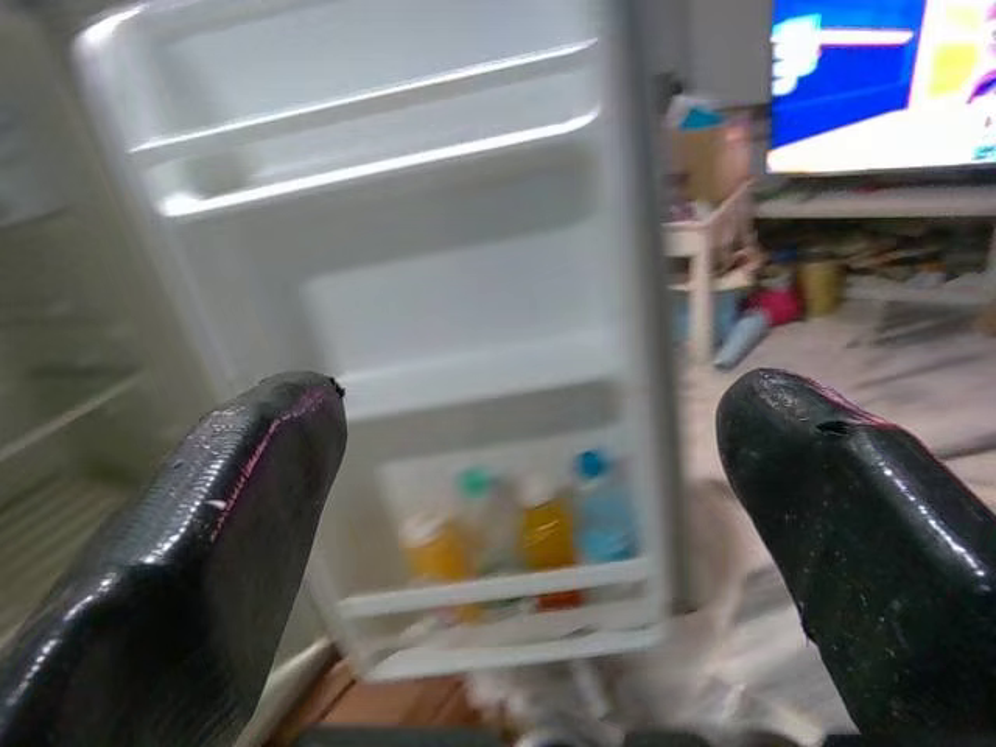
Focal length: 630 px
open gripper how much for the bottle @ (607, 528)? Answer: Just about 5.1 centimeters.
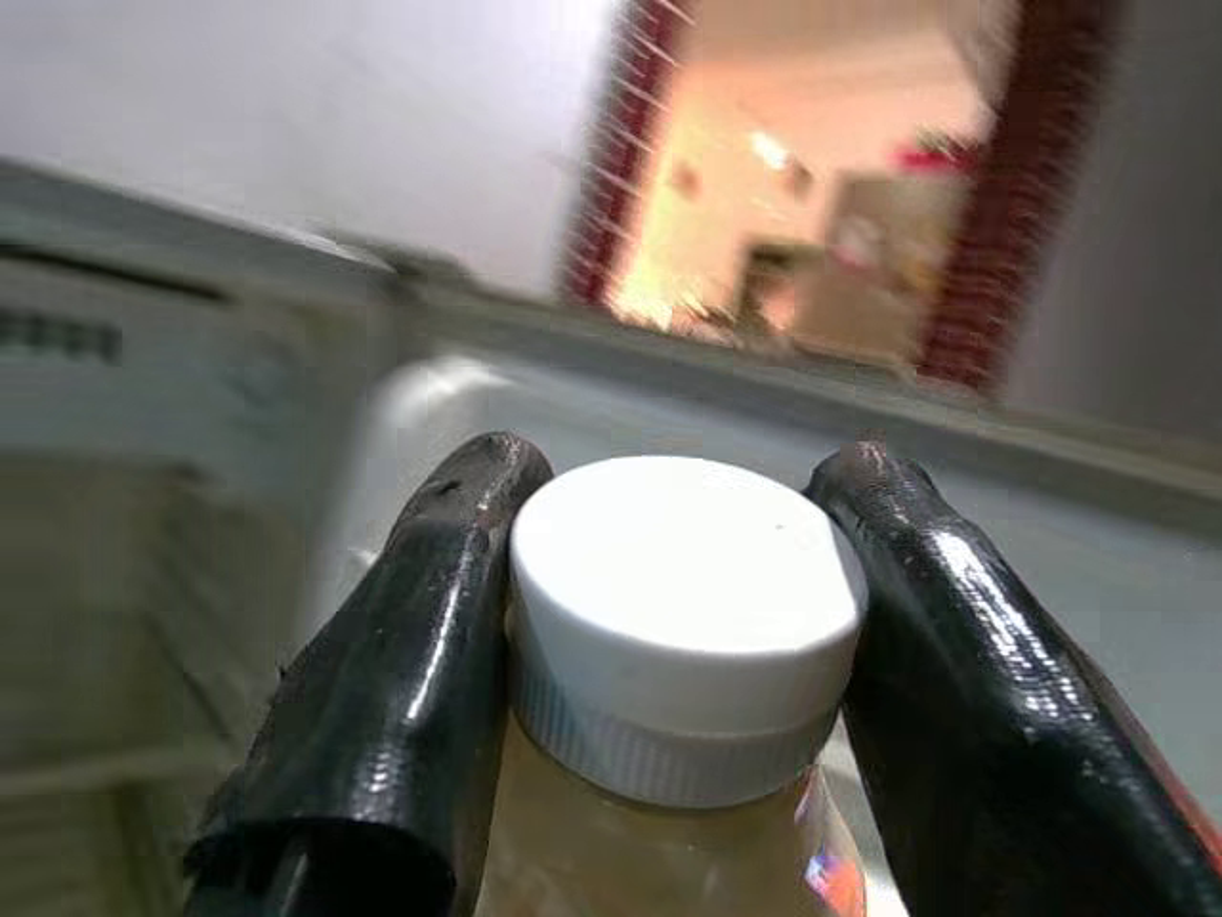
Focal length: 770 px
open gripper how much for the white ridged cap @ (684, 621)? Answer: Just about 3.2 centimeters.
